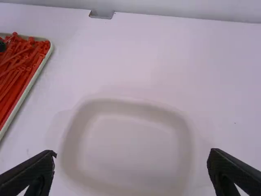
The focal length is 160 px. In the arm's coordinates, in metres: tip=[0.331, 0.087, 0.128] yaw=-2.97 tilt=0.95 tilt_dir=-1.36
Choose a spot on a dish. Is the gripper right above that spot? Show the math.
Dish: pixel (130, 143)
Going straight down, the gripper lands at: (139, 175)
Error right in the image: about -0.012 m
Error up in the image: about 0.048 m
Image right, in the arm's axes = (cos(yaw), sin(yaw)) = (cos(-2.97), sin(-2.97)) = (-0.985, -0.171)
Image up, in the arm's axes = (-sin(yaw), cos(yaw)) = (0.171, -0.985)
Move = error right * image right + error up * image up = -0.012 * (-0.985, -0.171) + 0.048 * (0.171, -0.985) = (0.020, -0.045) m
New position = tip + move = (0.331, 0.087) + (0.020, -0.045) = (0.351, 0.042) m
Distance to move = sqrt(0.020^2 + (-0.045)^2) = 0.049 m
Lined up (within 0.02 m)? 0.049 >= 0.02, so no
